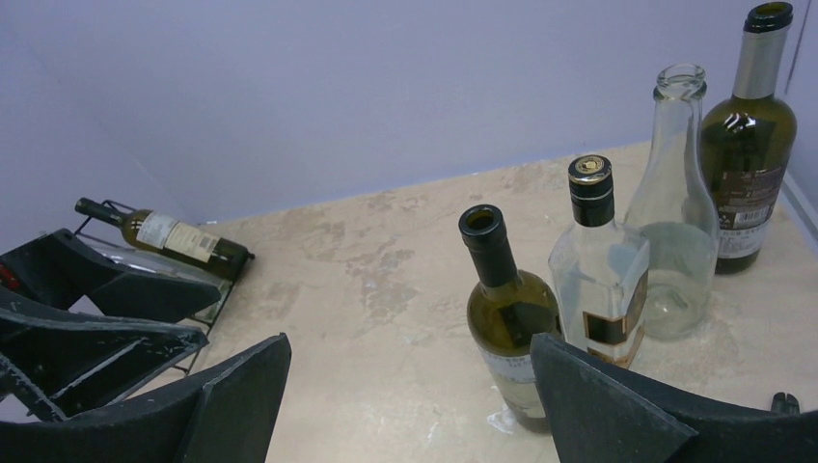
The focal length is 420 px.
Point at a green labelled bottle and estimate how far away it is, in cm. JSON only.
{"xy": [160, 235], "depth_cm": 73.8}
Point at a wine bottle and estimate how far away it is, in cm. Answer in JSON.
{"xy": [512, 299], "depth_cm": 30.8}
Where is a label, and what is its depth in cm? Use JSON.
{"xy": [512, 368], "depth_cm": 33.8}
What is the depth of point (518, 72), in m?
0.652
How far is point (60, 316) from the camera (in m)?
0.232
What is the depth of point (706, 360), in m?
0.434
